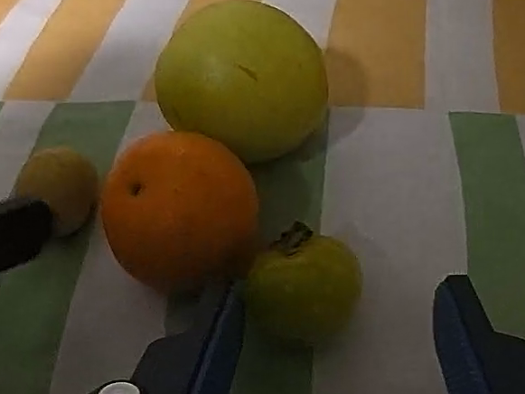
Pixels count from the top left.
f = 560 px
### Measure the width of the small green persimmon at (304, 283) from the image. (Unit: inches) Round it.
1 inch

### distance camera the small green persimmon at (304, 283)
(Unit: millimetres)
119 millimetres

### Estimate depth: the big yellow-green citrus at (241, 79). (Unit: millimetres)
145 millimetres

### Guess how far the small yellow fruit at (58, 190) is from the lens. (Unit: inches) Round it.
6 inches

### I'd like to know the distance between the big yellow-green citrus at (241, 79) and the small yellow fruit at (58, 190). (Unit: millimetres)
63 millimetres

